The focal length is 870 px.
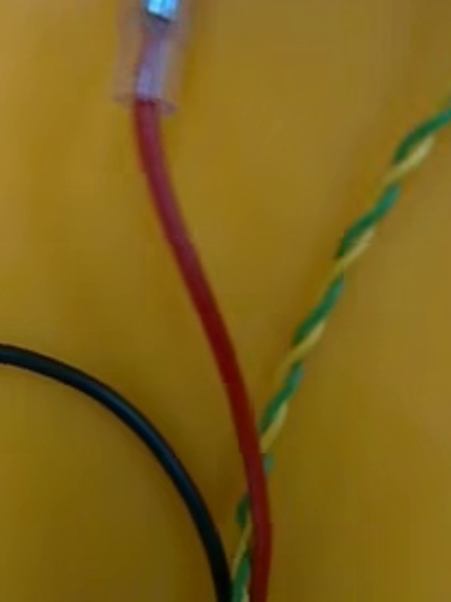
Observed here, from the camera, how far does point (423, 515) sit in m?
0.09

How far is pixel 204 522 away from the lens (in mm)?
89

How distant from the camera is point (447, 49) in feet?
0.27

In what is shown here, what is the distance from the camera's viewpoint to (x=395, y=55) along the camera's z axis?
82mm

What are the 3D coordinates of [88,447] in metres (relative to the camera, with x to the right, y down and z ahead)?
(-0.014, 0.015, 0.088)

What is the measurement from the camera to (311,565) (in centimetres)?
9.4

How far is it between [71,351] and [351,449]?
31mm

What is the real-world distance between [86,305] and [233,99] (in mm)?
24

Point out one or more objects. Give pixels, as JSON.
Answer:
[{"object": "cables", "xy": [213, 314]}]

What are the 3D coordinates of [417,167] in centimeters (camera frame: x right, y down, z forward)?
(1.8, -1.2, 8.4)

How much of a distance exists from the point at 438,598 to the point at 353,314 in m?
0.04

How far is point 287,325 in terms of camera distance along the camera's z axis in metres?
0.09

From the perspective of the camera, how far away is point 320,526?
3.66 inches

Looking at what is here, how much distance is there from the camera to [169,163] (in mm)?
82
